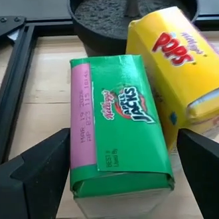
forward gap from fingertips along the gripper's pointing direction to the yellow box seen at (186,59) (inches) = 0.6
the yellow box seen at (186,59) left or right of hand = right
